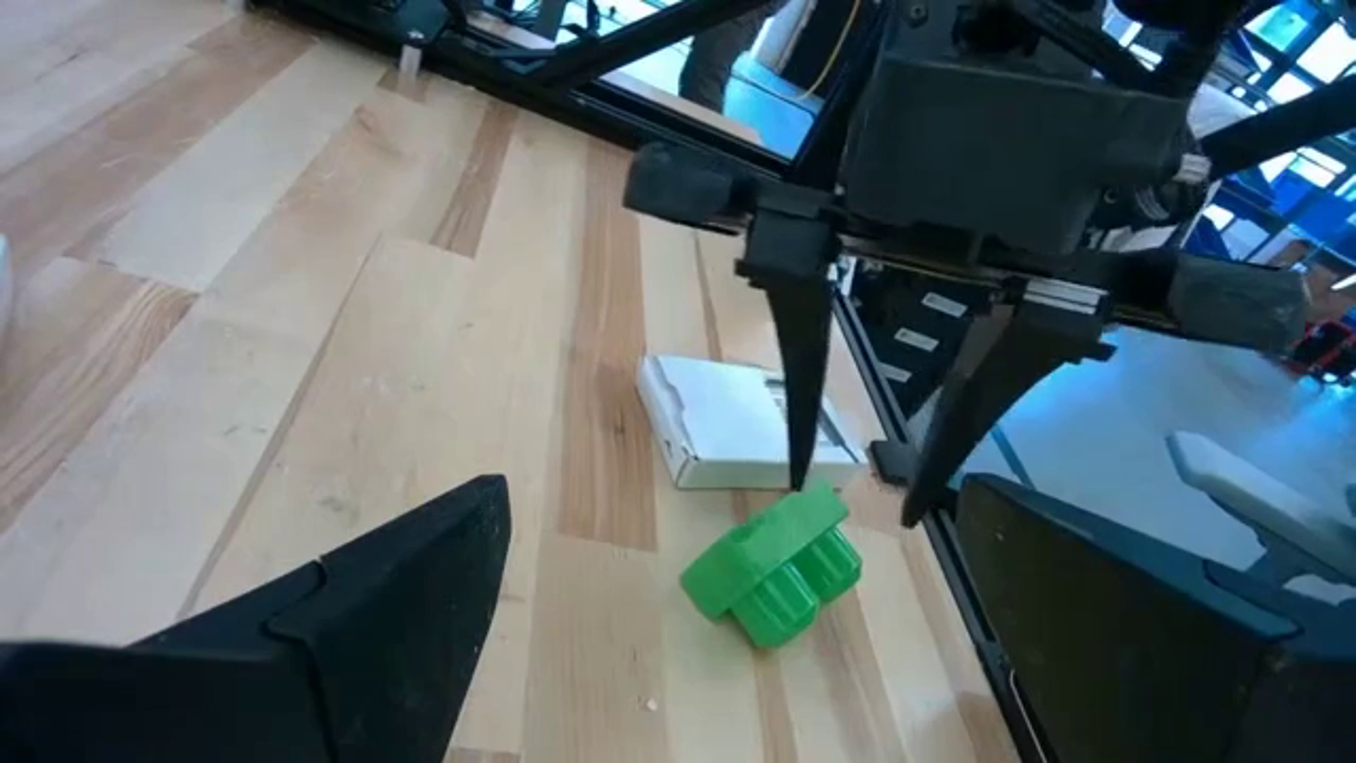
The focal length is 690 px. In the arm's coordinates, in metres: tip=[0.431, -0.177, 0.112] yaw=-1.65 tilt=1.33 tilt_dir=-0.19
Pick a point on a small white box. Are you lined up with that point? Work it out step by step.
Small white box: at (732, 416)
Going straight down, the gripper lands: below the picture
Gap right in the picture ≈ 0.051 m
Gap up in the picture ≈ 0.156 m
Picture right, in the arm's axes = (cos(yaw), sin(yaw)) = (cos(-1.65), sin(-1.65)) = (-0.079, -0.997)
Picture up, in the arm's axes = (-sin(yaw), cos(yaw)) = (0.997, -0.079)
Move = gap right × picture right + gap up × picture up = 0.051 × (-0.079, -0.997) + 0.156 × (0.997, -0.079) = (0.152, -0.063) m
New position = tip + move = (0.431, -0.177) + (0.152, -0.063) = (0.583, -0.240) m
Length of the move = √(0.152² + (-0.063)²) = 0.165 m
Lined up (within 0.02 m)? 0.165 ≥ 0.02, so no
